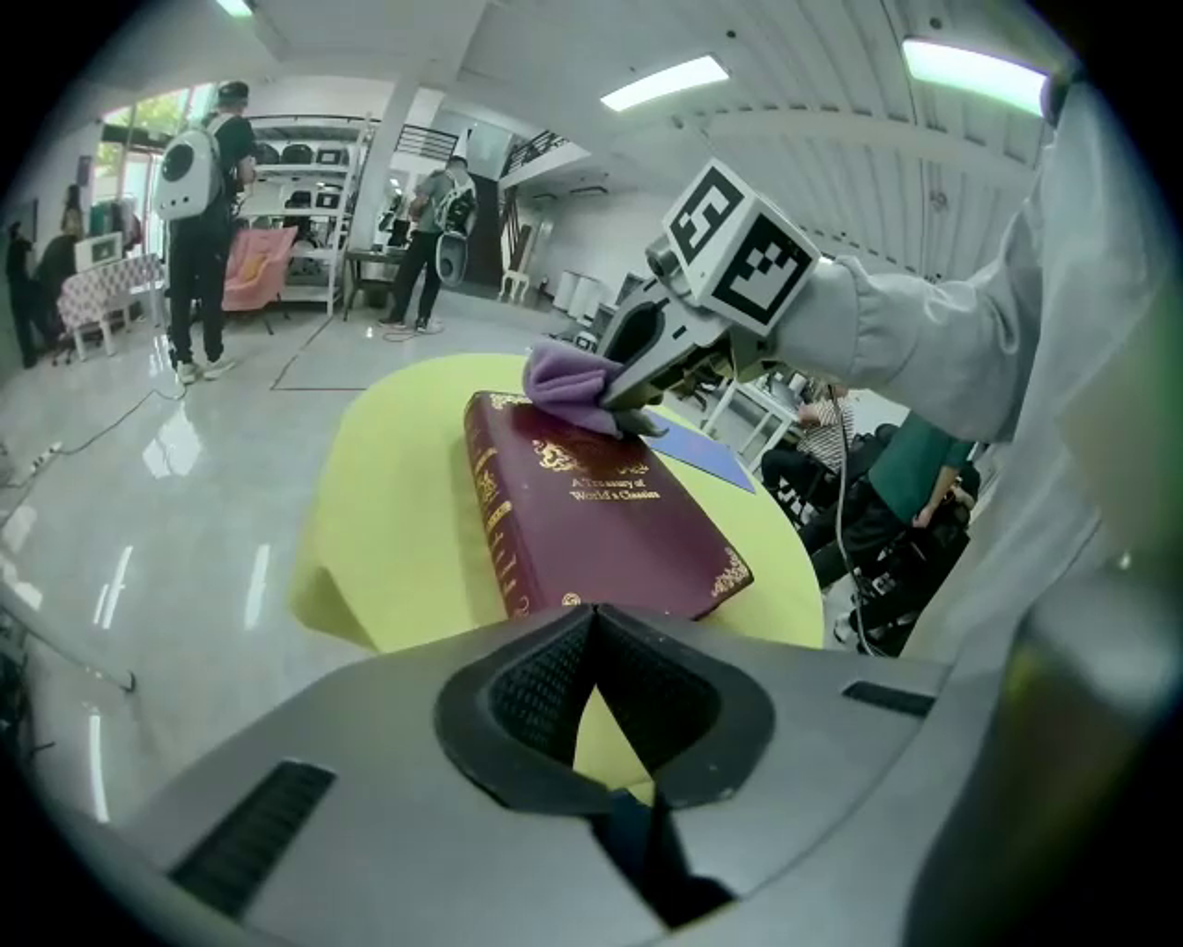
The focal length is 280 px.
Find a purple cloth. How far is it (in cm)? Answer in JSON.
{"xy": [564, 380], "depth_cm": 22.5}
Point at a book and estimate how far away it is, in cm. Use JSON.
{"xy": [588, 520], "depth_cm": 16.2}
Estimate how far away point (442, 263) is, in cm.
208.6
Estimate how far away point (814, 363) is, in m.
0.16
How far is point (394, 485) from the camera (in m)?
0.18
